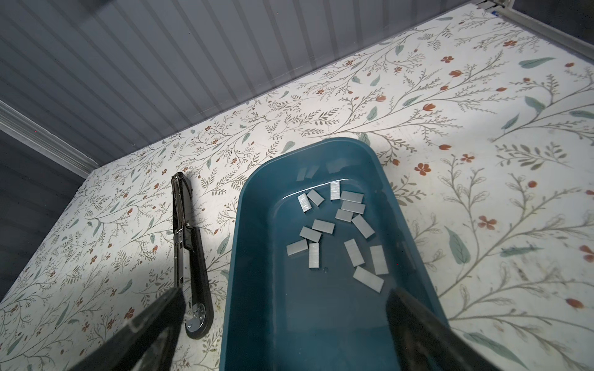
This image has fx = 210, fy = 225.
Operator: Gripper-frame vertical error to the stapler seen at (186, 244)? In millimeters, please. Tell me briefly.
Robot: It's 129 mm down in the gripper's frame.
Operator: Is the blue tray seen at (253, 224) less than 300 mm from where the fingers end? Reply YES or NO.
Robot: YES
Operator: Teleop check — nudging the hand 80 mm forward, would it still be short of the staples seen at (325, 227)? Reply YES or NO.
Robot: YES
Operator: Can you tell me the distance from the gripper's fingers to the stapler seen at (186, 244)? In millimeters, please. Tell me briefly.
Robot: Approximately 260 mm.
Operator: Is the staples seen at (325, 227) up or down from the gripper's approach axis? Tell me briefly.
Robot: You'd move down.
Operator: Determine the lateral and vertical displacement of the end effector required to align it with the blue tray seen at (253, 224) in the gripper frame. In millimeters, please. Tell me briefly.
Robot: Go 38 mm left and 75 mm down.
